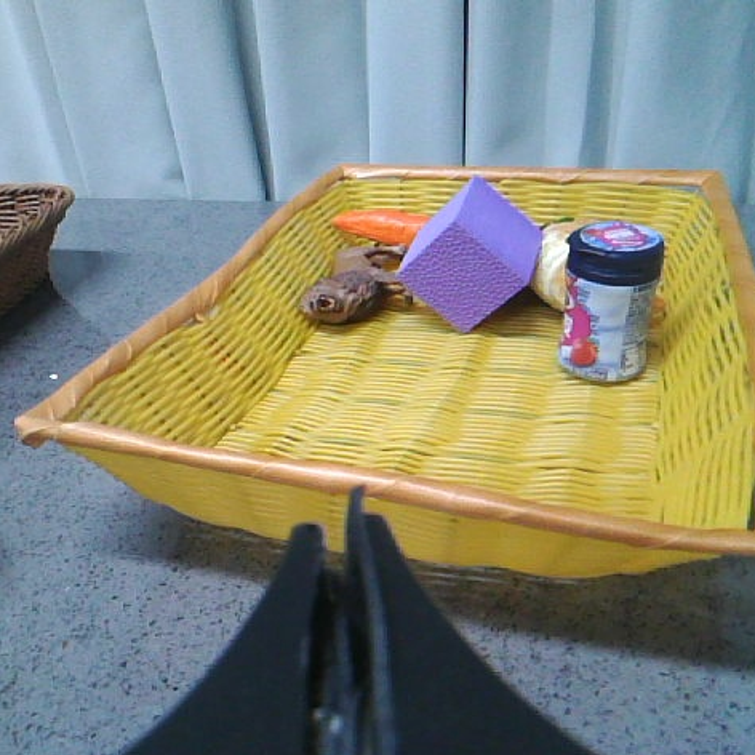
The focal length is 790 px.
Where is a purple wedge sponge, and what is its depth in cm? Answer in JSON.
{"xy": [471, 256], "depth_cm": 46.6}
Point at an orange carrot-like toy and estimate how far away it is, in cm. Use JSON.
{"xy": [383, 224], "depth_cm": 56.3}
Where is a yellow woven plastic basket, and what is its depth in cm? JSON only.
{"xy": [240, 411], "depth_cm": 43.8}
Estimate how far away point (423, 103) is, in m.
0.694
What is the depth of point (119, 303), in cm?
61.0
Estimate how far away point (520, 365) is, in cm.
47.0
